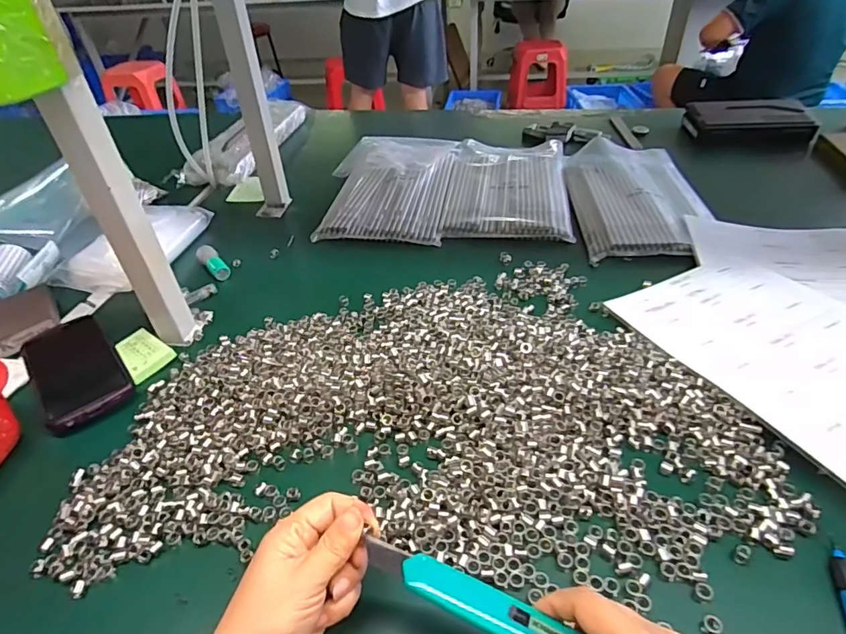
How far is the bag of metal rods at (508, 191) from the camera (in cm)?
83.2
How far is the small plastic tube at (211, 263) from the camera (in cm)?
67.4
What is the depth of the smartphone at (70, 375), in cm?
52.7
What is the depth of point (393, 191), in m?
0.823
